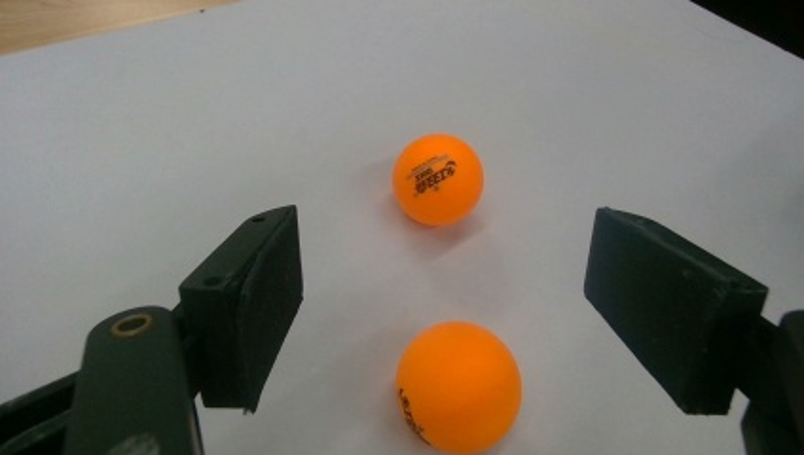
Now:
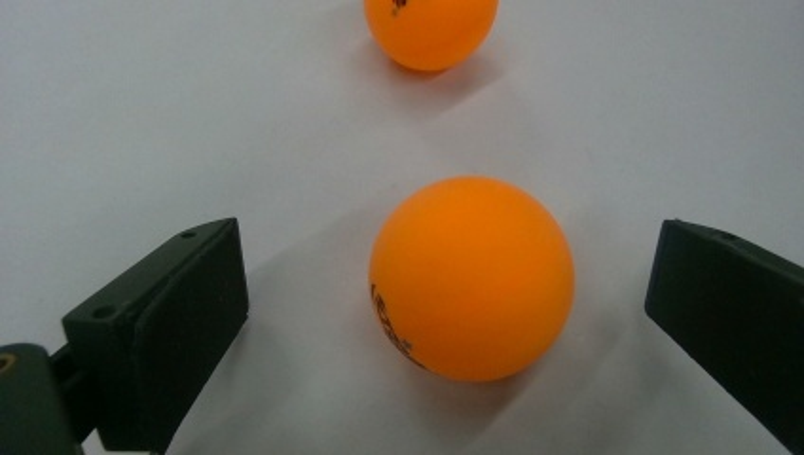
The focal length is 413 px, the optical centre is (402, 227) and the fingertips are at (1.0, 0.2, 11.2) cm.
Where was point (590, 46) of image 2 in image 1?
[546, 210]
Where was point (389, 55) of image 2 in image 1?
[405, 211]
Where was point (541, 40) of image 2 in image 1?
[512, 203]
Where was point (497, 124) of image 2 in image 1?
[479, 266]
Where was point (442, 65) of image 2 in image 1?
[444, 222]
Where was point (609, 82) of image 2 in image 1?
[557, 239]
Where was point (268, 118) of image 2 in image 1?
[318, 251]
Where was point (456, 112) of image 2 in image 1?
[450, 255]
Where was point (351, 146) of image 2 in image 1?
[376, 277]
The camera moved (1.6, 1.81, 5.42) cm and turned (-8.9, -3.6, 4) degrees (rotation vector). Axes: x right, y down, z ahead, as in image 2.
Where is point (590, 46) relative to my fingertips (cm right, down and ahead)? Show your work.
In image 1: (546, 210)
Lens distortion: small
Corrected for the turn = (546, 210) rotated by (8.9, 3.6, -4) degrees = (575, 132)
Disparity in y = 132 - 46 = 86 px
Pixels from centre = 132 - 227 = -95 px
Depth = (focal length * move down - pixels from centre * move ahead) / disparity = (413 * 1.81 - (-95) * 5.42) / 86 = (747.53 - (-514.9)) / 86 = 1262.43 / 86 = 14.7 cm
Right of the camera = (x - centre x) * depth / focal length = (590 - 402) * 14.7 / 413 = 6.7 cm
Down from the camera = (y - centre y) * depth / focal length = (46 - 227) * 14.7 / 413 = -6.4 cm
From the fingertips = (right, down, depth) - fingertips = (6.7, -6.4, 14.7) - (1.0, 0.2, 11.2) = (5.7, -6.6, 3.5) cm
Between the fingers? no
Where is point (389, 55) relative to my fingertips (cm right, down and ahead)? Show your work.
In image 1: (405, 211)
Lens distortion: small
Corrected for the turn = (405, 211) rotated by (8.9, 3.6, -4) degrees = (428, 145)
Disparity in y = 145 - 55 = 90 px
Pixels from centre = 145 - 227 = -82 px
Depth = (focal length * move down - pixels from centre * move ahead) / disparity = (413 * 1.81 - (-82) * 5.42) / 90 = (747.53 - (-444.44)) / 90 = 1191.97 / 90 = 13.2 cm
Right of the camera = (x - centre x) * depth / focal length = (389 - 402) * 13.2 / 413 = -0.4 cm
Down from the camera = (y - centre y) * depth / focal length = (55 - 227) * 13.2 / 413 = -5.5 cm
From the fingertips = (right, down, depth) - fingertips = (-0.4, -5.5, 13.2) - (1.0, 0.2, 11.2) = (-1.4, -5.7, 2.0) cm
Between the fingers? no
